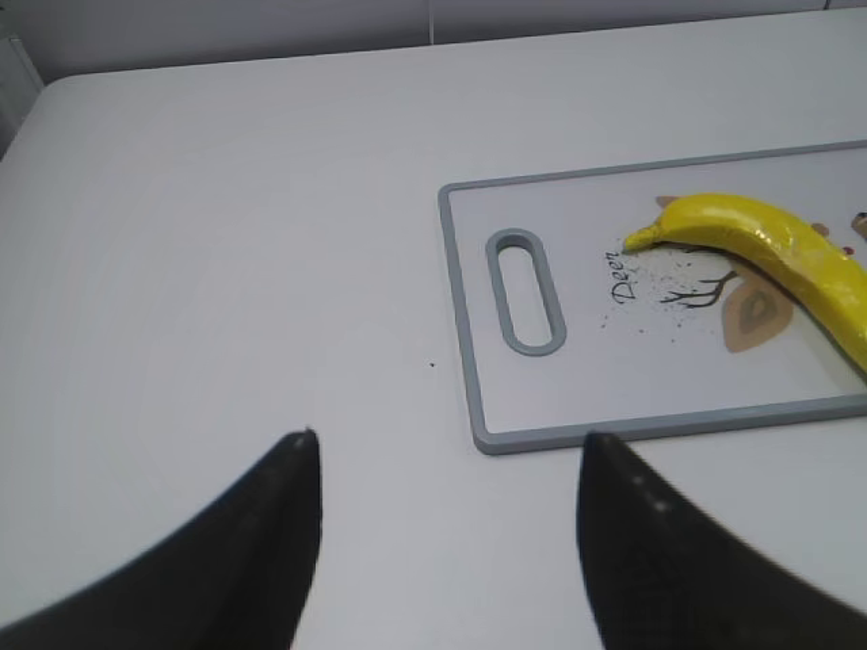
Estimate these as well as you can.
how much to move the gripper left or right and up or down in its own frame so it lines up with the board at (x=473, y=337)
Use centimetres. 2.0 centimetres to the right, then 9.5 centimetres down
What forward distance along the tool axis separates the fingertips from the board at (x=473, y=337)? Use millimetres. 289 millimetres
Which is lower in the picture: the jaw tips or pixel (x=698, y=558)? pixel (x=698, y=558)
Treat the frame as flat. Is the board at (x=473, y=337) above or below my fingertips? above
